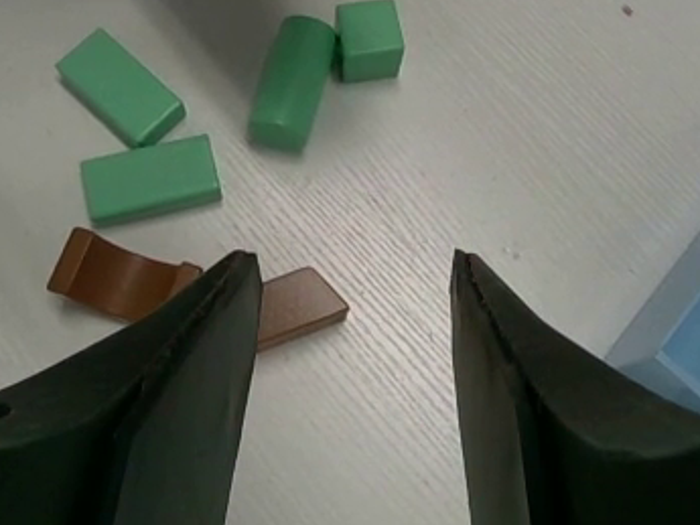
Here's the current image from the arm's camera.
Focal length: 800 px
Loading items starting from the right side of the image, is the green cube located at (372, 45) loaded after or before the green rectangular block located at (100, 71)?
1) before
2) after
1
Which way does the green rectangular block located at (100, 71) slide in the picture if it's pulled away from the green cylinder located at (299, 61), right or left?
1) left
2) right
1
